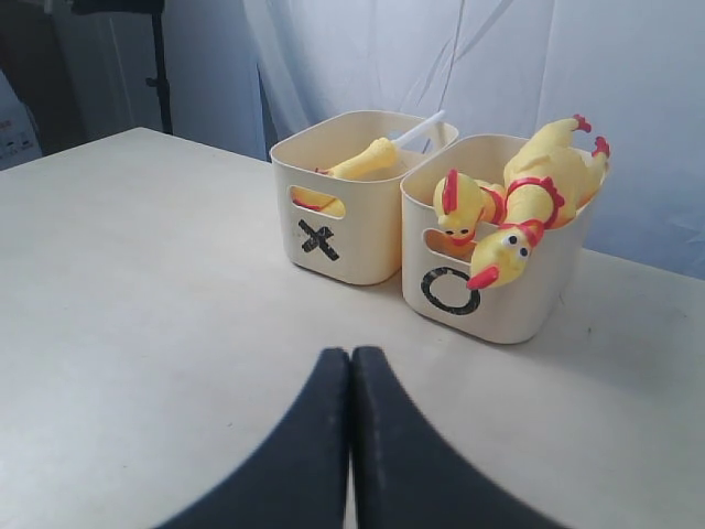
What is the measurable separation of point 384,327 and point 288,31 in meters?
0.75

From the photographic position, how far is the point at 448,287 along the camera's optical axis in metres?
0.56

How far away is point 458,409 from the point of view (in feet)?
1.62

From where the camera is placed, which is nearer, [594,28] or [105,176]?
[594,28]

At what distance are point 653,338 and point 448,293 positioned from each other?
8.81 inches

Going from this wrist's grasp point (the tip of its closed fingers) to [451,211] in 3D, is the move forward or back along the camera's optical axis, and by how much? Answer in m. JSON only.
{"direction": "forward", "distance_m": 0.282}

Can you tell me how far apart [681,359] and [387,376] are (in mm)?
564

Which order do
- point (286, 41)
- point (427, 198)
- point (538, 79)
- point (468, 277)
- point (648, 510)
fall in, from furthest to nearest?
point (286, 41) > point (538, 79) > point (427, 198) > point (468, 277) > point (648, 510)

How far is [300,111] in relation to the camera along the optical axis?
1194 mm

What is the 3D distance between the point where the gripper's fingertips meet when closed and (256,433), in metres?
0.38

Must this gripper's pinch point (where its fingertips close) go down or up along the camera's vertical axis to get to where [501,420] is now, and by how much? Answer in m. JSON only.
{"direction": "down", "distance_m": 0.126}

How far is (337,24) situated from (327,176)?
21.41 inches

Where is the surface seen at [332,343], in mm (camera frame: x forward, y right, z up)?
(570, -20, -107)

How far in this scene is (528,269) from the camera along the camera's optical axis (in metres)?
0.51

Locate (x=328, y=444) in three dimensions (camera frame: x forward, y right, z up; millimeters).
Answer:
(79, -3, -29)

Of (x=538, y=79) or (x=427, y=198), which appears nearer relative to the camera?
(x=427, y=198)

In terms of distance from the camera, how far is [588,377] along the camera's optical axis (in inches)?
20.85

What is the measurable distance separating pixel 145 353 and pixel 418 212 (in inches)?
12.26

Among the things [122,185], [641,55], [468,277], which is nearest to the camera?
[468,277]

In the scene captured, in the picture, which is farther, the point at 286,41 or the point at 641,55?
the point at 286,41

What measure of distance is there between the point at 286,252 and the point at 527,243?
0.38 metres

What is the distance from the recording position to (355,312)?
61.6 cm

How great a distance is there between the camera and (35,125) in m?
1.76

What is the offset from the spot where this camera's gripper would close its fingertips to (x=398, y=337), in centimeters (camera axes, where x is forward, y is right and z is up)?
(45.7, 5.1, -7.1)

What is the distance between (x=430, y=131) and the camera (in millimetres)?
772

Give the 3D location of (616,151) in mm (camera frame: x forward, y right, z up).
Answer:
(796, 386, 131)

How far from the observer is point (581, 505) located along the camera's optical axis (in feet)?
1.35
